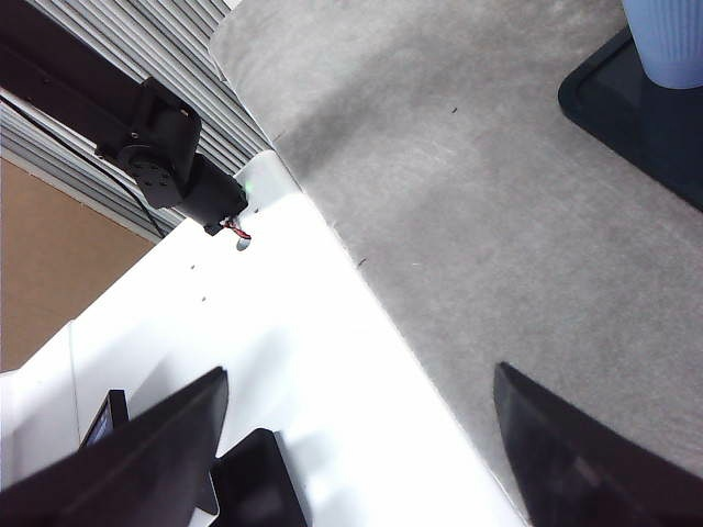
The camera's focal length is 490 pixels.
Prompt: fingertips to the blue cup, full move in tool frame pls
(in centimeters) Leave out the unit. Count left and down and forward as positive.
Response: (-17.4, -9.5, 20.9)

